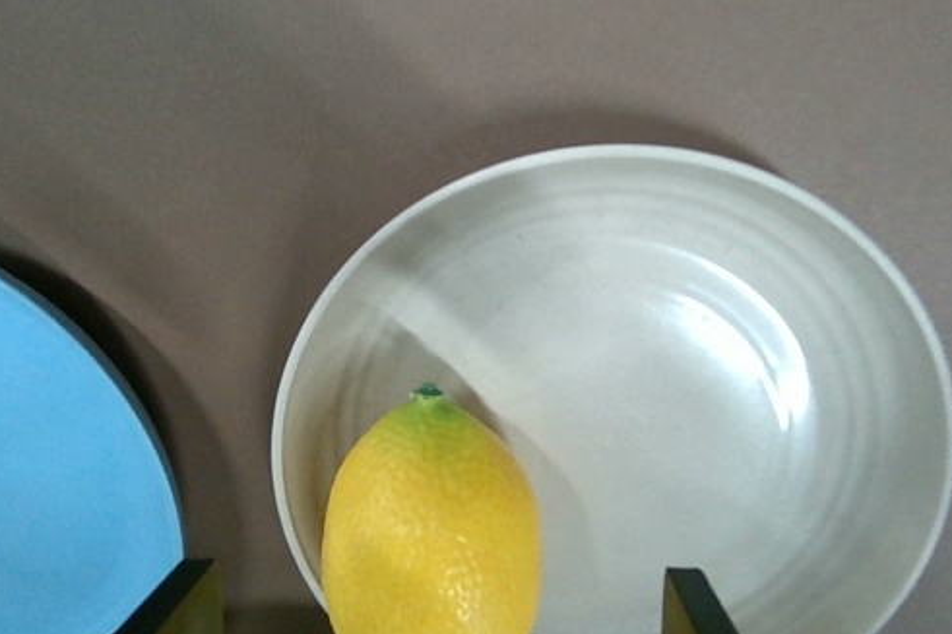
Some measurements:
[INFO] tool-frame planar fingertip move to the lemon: 0.5 cm left; 0.2 cm up
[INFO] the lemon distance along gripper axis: 2.7 cm
